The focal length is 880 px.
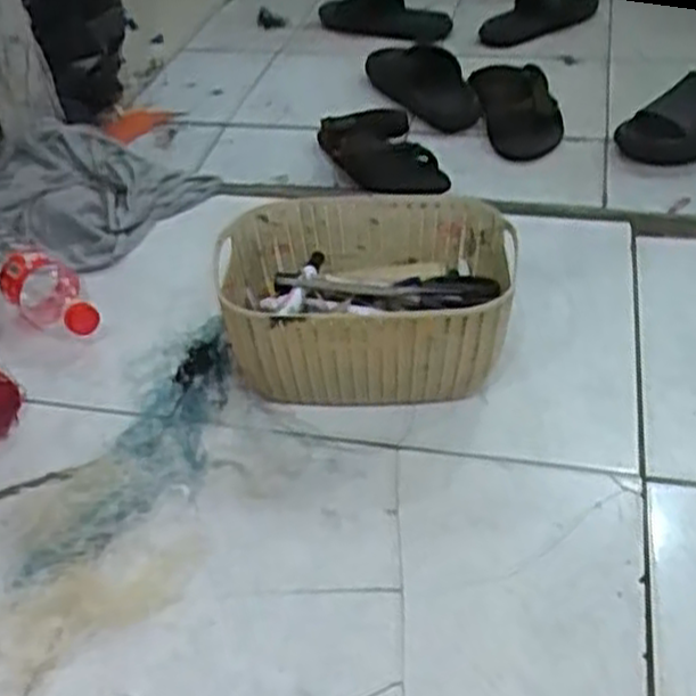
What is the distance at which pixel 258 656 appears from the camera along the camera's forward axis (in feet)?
1.949

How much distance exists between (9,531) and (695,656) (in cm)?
51.6

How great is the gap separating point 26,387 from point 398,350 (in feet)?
1.178

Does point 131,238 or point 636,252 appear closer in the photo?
point 636,252

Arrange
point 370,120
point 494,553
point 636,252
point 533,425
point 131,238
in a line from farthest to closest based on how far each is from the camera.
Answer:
point 370,120, point 131,238, point 636,252, point 533,425, point 494,553

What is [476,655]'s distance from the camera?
1.903 ft

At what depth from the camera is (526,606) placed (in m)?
0.598

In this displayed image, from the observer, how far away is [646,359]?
0.783m

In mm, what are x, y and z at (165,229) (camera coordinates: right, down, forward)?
(-213, -139, 1040)

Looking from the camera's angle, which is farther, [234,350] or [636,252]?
[636,252]

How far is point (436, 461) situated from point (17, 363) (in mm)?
413

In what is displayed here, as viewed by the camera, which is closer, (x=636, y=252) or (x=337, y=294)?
(x=337, y=294)

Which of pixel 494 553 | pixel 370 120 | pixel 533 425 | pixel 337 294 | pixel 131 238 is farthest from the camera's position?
pixel 370 120

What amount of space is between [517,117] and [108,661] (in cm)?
92.9

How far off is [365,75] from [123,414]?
0.869m

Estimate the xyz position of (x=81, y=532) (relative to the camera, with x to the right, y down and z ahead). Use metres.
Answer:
(-0.200, 0.139, 0.660)

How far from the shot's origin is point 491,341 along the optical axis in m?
0.716

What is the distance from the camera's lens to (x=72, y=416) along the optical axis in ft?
2.597

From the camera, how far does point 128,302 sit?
89.7 cm

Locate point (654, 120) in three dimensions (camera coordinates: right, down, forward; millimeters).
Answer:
(400, -297, 1160)

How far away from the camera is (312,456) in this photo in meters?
0.711

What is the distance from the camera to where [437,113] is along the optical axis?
130.9cm

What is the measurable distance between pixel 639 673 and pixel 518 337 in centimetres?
32.3
